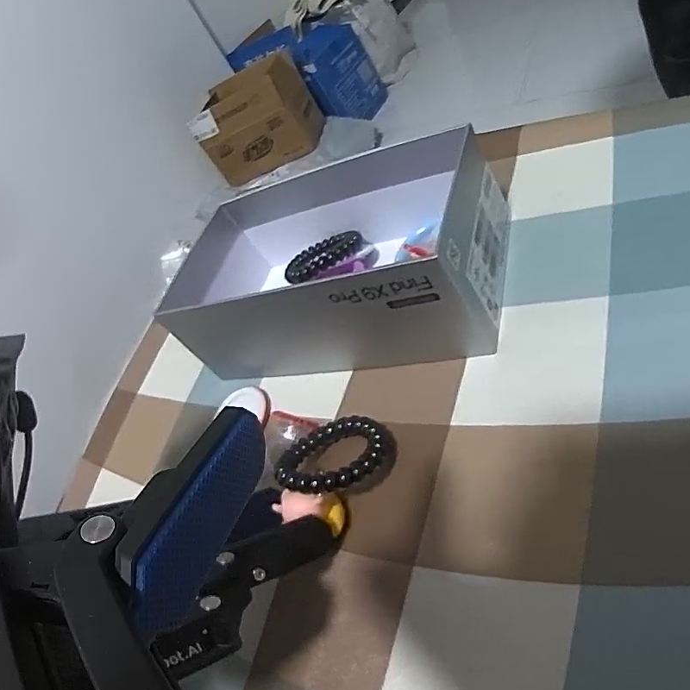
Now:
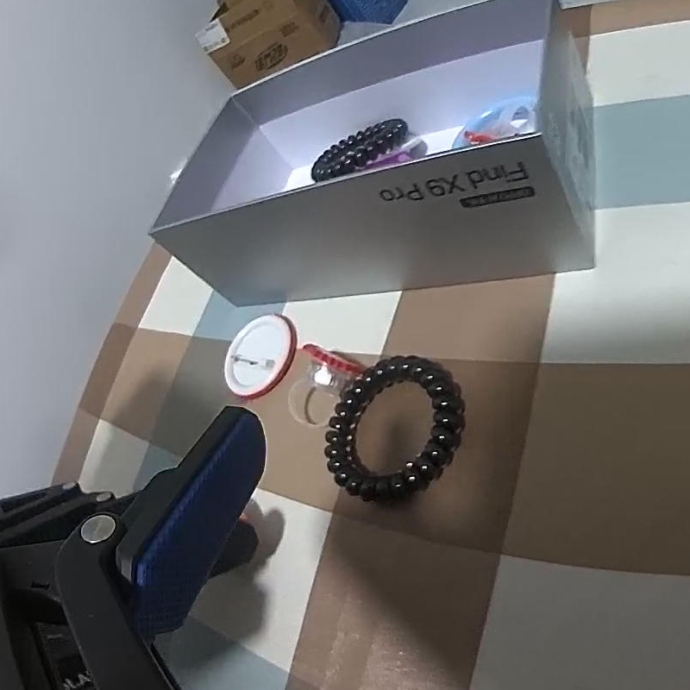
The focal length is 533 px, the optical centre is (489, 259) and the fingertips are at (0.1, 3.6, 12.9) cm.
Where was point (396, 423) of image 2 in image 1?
[341, 466]
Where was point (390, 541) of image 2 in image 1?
[333, 557]
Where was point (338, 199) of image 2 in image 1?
[300, 300]
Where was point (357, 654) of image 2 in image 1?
[305, 645]
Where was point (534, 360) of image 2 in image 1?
[446, 423]
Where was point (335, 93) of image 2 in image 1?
[306, 207]
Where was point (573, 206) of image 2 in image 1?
[471, 308]
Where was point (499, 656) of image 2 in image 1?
[411, 643]
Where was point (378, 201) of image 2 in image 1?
[328, 302]
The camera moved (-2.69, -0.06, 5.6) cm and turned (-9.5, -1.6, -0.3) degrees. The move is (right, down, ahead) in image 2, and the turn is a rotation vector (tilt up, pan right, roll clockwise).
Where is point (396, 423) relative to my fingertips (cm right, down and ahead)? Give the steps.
Match in image 1: (341, 466)
Lens distortion: too large to triangulate
Depth ~ 17.7 cm
Right of the camera ~ -3.3 cm
Down from the camera ~ 5.7 cm
Offset = (right, down, depth) - fingertips = (-3.3, 5.7, 17.7) - (0.1, 3.6, 12.9) = (-3.4, 2.1, 4.8) cm
Between the fingers? no
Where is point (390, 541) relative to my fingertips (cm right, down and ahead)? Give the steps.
Match in image 1: (333, 557)
Lens distortion: too large to triangulate
Depth ~ 15.2 cm
Right of the camera ~ -3.2 cm
Down from the camera ~ 9.1 cm
Offset = (right, down, depth) - fingertips = (-3.2, 9.1, 15.2) - (0.1, 3.6, 12.9) = (-3.3, 5.5, 2.3) cm
Between the fingers? no
